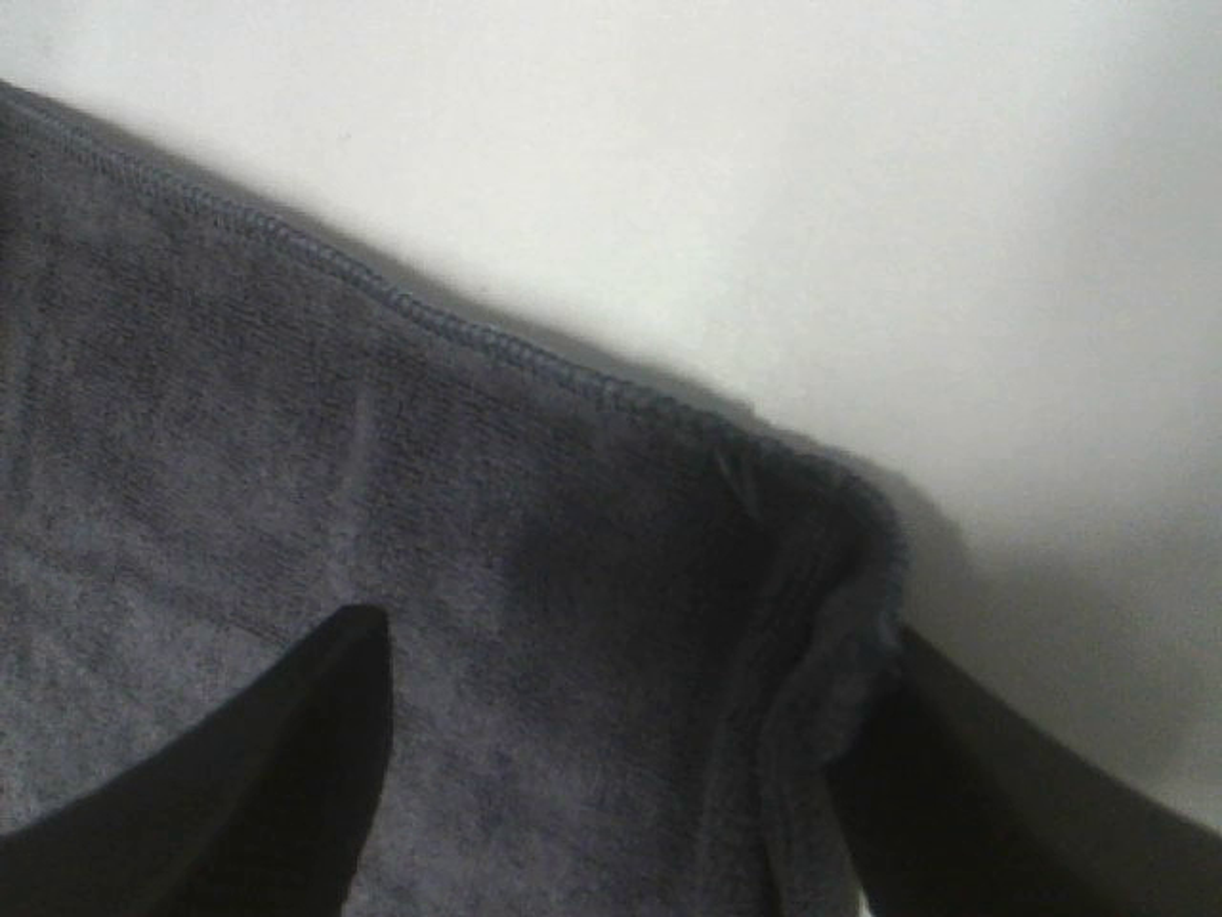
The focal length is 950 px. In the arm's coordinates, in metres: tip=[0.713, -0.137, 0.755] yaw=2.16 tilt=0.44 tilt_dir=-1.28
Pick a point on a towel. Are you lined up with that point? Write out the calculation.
Towel: at (638, 600)
Going straight down, the gripper lands at: (643, 638)
Offset right in the picture ≈ -0.002 m
Offset up in the picture ≈ 0.005 m
Picture right, in the arm's axes = (cos(yaw), sin(yaw)) = (cos(2.16), sin(2.16)) = (-0.556, 0.831)
Picture up, in the arm's axes = (-sin(yaw), cos(yaw)) = (-0.831, -0.556)
Move = offset right × picture right + offset up × picture up = -0.002 × (-0.556, 0.831) + 0.005 × (-0.831, -0.556) = (-0.003, -0.004) m
New position = tip + move = (0.713, -0.137) + (-0.003, -0.004) = (0.710, -0.141) m
Distance to move = √((-0.003)² + (-0.004)²) = 0.005 m
Lined up (within 0.02 m)? 0.005 < 0.02, so yes
